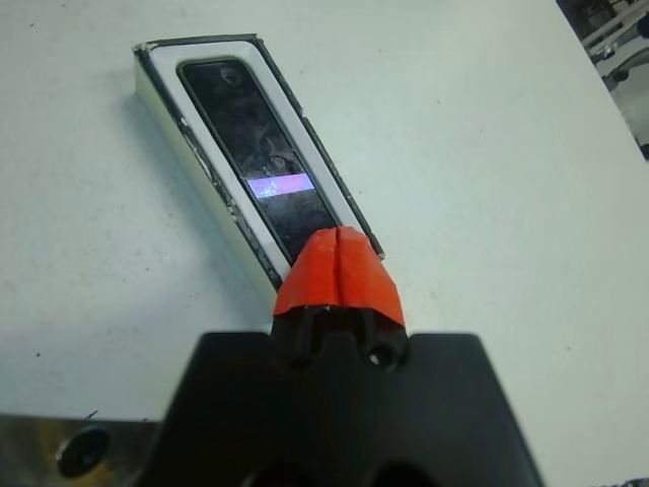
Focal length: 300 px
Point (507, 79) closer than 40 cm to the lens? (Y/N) Y
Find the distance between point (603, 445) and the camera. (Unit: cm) about 19.9 cm
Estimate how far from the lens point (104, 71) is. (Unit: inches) about 4.5 in
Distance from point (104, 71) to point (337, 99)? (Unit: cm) about 10.4 cm
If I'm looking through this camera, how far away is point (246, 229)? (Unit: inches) about 4.0 in
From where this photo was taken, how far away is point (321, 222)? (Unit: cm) about 11.7 cm
